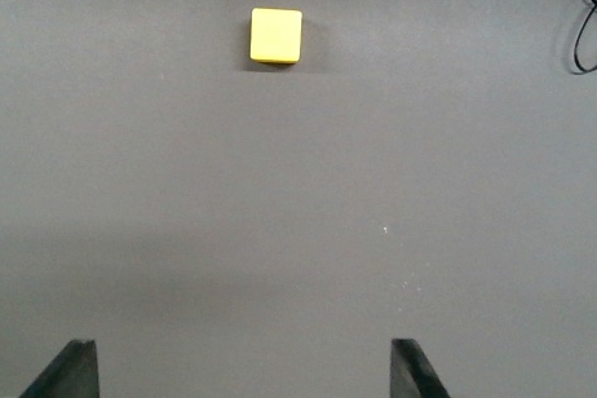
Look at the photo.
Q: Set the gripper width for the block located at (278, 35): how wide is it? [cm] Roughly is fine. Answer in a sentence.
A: The true width of the block located at (278, 35) is 5 cm.
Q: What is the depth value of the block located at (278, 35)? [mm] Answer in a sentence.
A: The camera is separated from the block located at (278, 35) by 508 mm.
